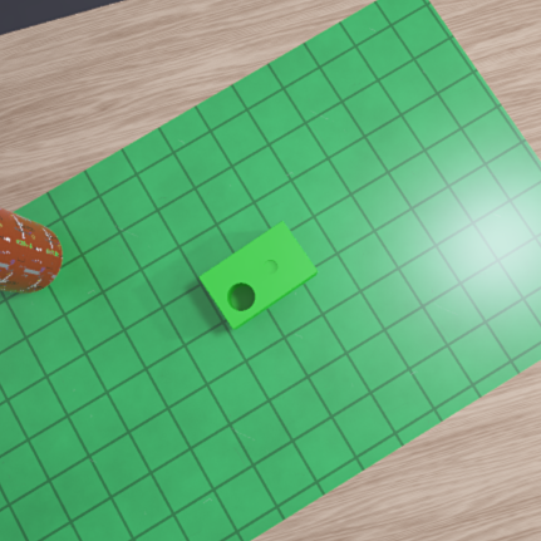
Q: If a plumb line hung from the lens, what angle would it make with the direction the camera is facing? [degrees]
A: 6
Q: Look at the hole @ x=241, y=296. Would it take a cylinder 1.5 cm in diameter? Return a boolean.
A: true
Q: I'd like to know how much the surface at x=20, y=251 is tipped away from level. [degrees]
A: 90
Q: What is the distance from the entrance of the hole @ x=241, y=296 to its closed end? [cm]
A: 3.5
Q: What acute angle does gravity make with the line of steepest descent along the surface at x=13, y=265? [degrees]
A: 0
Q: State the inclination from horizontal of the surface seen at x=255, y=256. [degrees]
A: 0
